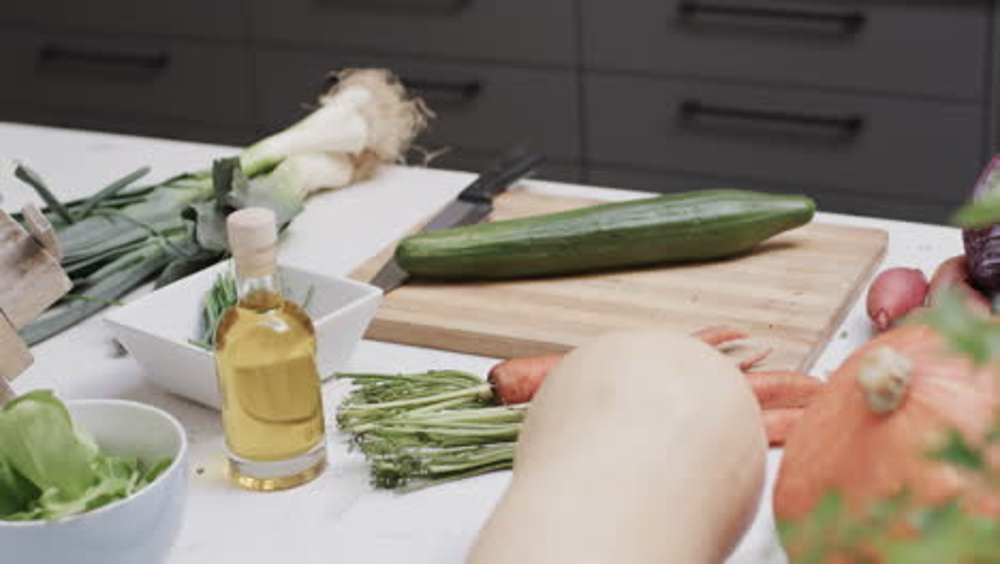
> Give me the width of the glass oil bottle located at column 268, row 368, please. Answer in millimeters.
Roughly 62 mm.
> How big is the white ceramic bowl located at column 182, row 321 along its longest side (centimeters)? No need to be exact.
My estimate is 17 cm.
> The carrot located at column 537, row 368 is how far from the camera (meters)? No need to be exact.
1.51 m.
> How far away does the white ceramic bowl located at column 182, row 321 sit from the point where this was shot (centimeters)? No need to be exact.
That's 162 cm.
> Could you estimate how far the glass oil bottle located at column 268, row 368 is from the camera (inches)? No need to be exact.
Estimated at 57 in.
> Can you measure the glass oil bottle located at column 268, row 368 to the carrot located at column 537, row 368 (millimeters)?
Approximately 183 mm.
